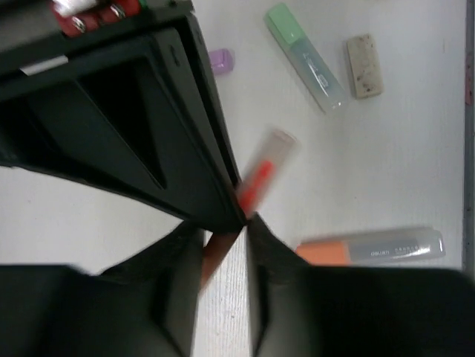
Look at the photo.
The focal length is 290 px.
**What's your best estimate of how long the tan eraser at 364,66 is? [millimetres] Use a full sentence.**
The physical length of the tan eraser at 364,66 comes to roughly 56 millimetres.

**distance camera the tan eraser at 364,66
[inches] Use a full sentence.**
The tan eraser at 364,66 appears at a camera distance of 9.8 inches.

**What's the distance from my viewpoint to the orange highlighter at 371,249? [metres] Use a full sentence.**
Measured from the camera, the orange highlighter at 371,249 is 0.240 metres away.

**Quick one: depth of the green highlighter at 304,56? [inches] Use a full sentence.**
The camera sees the green highlighter at 304,56 at a depth of 10.4 inches.

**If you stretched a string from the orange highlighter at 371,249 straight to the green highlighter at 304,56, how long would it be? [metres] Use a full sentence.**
The vector from the orange highlighter at 371,249 to the green highlighter at 304,56 has a length of 0.179 metres.

